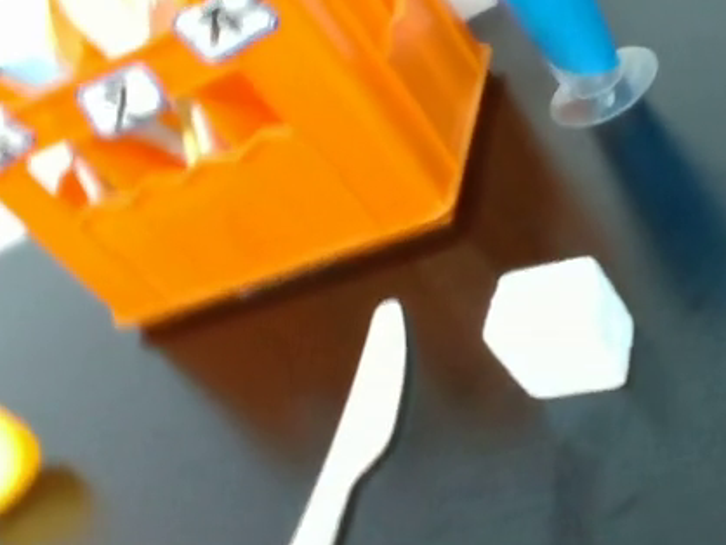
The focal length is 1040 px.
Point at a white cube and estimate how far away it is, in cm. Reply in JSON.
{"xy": [560, 328], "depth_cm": 31.9}
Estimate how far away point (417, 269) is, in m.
0.446
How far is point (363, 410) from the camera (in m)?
0.388
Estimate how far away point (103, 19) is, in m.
0.468
